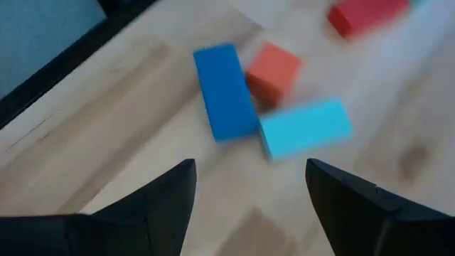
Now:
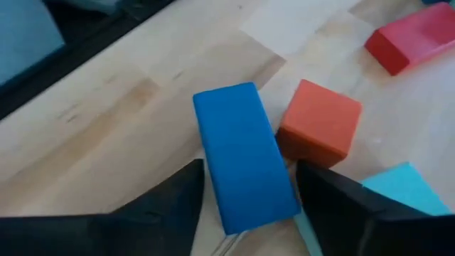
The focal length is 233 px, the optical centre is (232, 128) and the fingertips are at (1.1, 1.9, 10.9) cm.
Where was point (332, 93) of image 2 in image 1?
[283, 51]
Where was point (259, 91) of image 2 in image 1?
[238, 50]
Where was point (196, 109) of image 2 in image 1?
[195, 62]
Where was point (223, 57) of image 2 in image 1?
[218, 28]
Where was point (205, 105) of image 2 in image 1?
[202, 59]
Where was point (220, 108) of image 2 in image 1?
[210, 61]
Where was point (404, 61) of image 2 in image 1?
[350, 27]
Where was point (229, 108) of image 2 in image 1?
[216, 61]
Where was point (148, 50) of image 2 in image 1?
[164, 23]
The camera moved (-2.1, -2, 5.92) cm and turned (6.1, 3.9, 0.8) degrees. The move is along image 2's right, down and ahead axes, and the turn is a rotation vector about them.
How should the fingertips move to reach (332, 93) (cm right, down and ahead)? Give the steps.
Same point in image 1: (283, 51)
Lens distortion: small
With the camera's turn undone = (283, 51) rotated by (-6.1, -3.9, -0.8) degrees = (265, 78)
Shift in x = 265 − 332 = -67 px
Pixels from centre = 265 − 232 = 33 px
Depth = (focal length × move right − pixels from centre × move ahead) ÷ shift = (233 × (-2.1) − 33 × 5.92) ÷ (-67) = (-489.3 − 195.36) ÷ (-67) = -684.66 ÷ (-67) = 10.2 cm
Right of the camera = (x − centre x) × depth ÷ focal length = (332 − 232) × 10.2 ÷ 233 = 4.4 cm
Down from the camera = (y − centre y) × depth ÷ focal length = (93 − 128) × 10.2 ÷ 233 = -1.5 cm
From the fingertips = (right, down, depth) − fingertips = (4.4, -1.5, 10.2) − (1.1, 1.9, 10.9) = (3.3, -3.4, -0.7) cm
Between the fingers? no
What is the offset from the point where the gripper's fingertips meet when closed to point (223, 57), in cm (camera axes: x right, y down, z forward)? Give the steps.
Same point in image 1: (218, 28)
Lens distortion: small
With the camera's turn undone = (218, 28) rotated by (-6.1, -3.9, -0.8) degrees = (202, 56)
Shift in x = 202 − 223 = -21 px
Pixels from centre = 202 − 232 = -30 px
Depth = (focal length × move right − pixels from centre × move ahead) ÷ shift = (233 × (-2.1) − (-30) × 5.92) ÷ (-21) = (-489.3 − (-177.6)) ÷ (-21) = -311.7 ÷ (-21) = 14.8 cm
Right of the camera = (x − centre x) × depth ÷ focal length = (223 − 232) × 14.8 ÷ 233 = -0.6 cm
Down from the camera = (y − centre y) × depth ÷ focal length = (57 − 128) × 14.8 ÷ 233 = -4.5 cm
From the fingertips = (right, down, depth) − fingertips = (-0.6, -4.5, 14.8) − (1.1, 1.9, 10.9) = (-1.7, -6.4, 3.9) cm
Between the fingers? no
